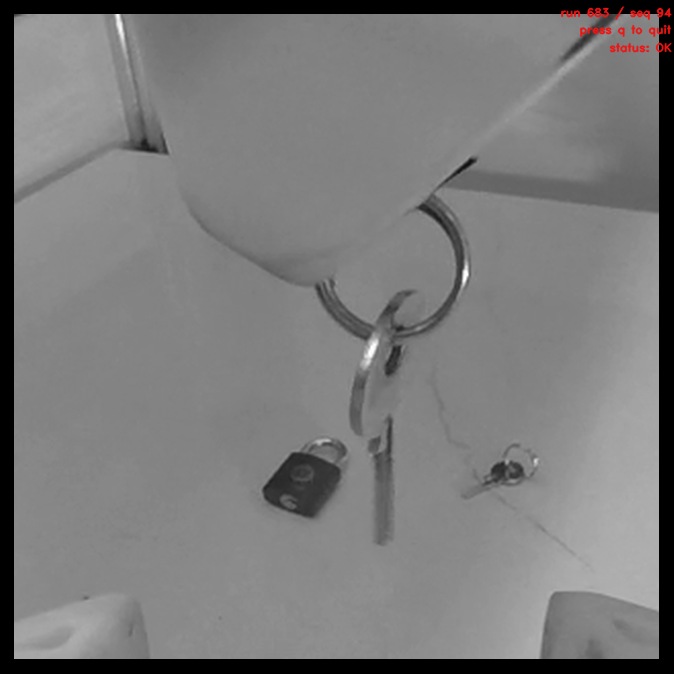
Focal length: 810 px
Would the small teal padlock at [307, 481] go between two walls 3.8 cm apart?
Yep
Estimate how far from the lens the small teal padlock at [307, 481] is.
33.5 cm
